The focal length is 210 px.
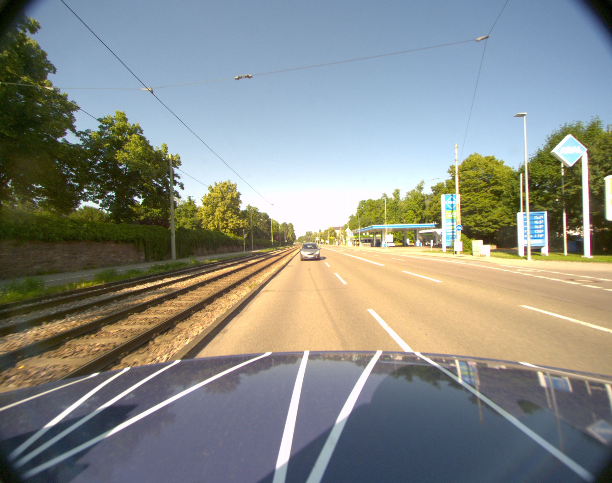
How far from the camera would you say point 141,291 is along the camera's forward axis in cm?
869

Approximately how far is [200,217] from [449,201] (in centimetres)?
4432

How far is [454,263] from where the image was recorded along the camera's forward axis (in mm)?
16386

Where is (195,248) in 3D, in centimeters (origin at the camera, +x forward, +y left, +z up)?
(2592, 1349, -62)

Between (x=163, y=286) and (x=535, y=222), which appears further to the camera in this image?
(x=535, y=222)

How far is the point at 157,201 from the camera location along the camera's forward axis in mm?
23815

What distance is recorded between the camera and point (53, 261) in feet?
38.1

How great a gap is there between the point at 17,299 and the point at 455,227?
1271 inches

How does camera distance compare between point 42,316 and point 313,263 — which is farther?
point 313,263

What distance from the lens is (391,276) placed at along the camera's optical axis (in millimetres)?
10259

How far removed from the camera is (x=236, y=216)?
151ft

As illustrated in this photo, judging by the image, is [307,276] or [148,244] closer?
[307,276]

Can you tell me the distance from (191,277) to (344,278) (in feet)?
27.6

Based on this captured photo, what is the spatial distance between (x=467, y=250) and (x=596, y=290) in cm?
1707

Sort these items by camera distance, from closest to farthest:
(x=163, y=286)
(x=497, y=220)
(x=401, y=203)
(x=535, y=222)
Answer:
(x=163, y=286), (x=535, y=222), (x=497, y=220), (x=401, y=203)

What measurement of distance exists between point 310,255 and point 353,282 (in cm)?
1069

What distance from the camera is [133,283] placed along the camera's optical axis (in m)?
10.1

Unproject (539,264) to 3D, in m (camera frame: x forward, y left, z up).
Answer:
(13.96, -15.07, -1.35)

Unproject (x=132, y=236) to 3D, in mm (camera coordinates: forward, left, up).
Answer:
(16191, 13194, 548)

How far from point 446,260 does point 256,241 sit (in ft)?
147

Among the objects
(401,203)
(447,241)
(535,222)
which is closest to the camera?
(535,222)

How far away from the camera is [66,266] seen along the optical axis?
40.2 feet

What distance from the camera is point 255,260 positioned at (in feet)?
72.4
